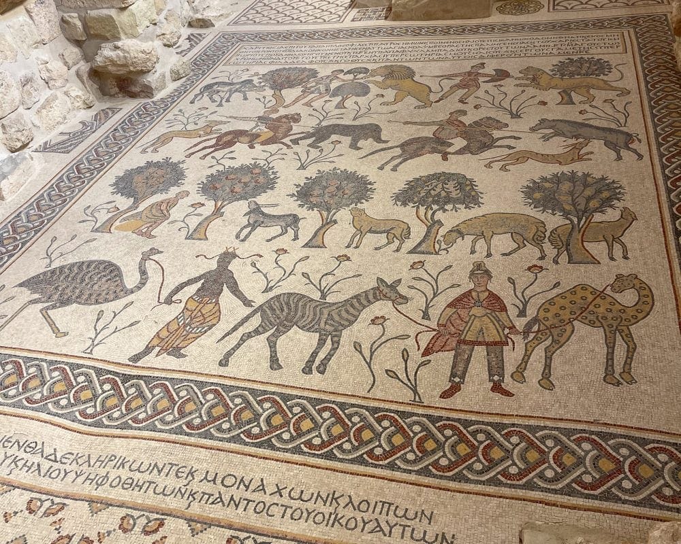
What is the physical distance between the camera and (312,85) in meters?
3.81

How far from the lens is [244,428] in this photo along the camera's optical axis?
1.77 metres

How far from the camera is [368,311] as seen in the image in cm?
210

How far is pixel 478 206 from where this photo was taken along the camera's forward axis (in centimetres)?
256

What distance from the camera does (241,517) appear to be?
1537 millimetres

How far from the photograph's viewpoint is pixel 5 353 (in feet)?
6.91

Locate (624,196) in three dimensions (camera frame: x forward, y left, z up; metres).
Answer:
(2.50, -1.16, 0.31)

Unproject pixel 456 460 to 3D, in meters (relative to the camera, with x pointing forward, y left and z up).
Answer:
(1.61, -0.31, -0.50)

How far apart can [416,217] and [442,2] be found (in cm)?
266

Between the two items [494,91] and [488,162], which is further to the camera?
[494,91]

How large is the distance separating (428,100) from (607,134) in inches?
39.7

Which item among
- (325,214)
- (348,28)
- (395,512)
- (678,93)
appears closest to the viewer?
(395,512)

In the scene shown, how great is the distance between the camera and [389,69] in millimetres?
3887

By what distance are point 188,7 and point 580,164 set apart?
11.2 feet

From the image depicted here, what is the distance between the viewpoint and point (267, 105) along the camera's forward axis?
3.65 meters

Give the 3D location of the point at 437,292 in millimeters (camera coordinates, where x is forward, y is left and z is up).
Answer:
(2152, -341, -71)

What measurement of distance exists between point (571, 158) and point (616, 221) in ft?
1.74

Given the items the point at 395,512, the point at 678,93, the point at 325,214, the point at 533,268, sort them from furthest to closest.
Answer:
the point at 678,93
the point at 325,214
the point at 533,268
the point at 395,512

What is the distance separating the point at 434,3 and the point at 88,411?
12.7ft

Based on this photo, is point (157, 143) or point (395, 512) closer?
point (395, 512)

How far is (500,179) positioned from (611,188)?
0.46 metres

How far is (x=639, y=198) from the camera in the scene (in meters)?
2.48

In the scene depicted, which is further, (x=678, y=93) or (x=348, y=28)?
(x=348, y=28)
